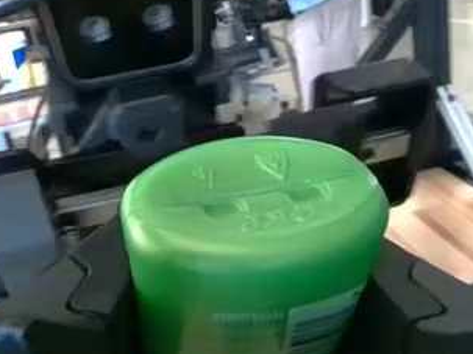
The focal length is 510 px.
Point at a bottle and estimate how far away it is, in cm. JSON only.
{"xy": [253, 261], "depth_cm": 6.3}
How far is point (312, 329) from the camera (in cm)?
6.9
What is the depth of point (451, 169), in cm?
69.1
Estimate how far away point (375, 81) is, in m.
0.166
